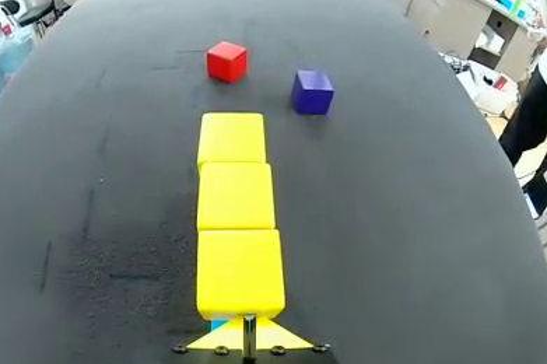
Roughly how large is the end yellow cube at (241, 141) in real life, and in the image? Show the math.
True size ≈ 3.0 cm
Opposite edges: (199, 141), (265, 141)
Size in pixels = 265 − 199 = 66 px
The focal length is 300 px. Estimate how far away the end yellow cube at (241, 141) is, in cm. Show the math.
Distance from the camera = focal length × true size / size in pixels = 300 × 3.0 / 66 = 13.6 cm
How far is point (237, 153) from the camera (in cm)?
12.9
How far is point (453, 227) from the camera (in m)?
0.218
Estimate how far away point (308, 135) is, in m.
0.258
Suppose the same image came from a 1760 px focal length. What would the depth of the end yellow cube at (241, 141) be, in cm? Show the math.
Distance from the camera = focal length × true size / size in pixels = 1760 × 3.0 / 66 = 80.0 cm
